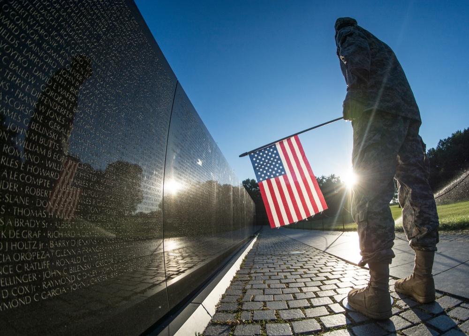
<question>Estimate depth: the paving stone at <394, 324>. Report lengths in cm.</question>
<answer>122 centimetres.</answer>
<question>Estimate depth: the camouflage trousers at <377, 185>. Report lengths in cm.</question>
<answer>144 centimetres.</answer>
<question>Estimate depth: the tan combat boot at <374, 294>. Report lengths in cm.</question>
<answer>133 centimetres.</answer>
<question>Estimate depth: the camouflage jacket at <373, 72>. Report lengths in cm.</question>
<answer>169 centimetres.</answer>
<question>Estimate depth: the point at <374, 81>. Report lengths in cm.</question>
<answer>165 centimetres.</answer>
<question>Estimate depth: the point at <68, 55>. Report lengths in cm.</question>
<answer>92 centimetres.</answer>
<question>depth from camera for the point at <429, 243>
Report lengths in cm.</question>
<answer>142 centimetres.</answer>
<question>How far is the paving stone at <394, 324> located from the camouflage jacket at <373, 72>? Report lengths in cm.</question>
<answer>135 centimetres.</answer>
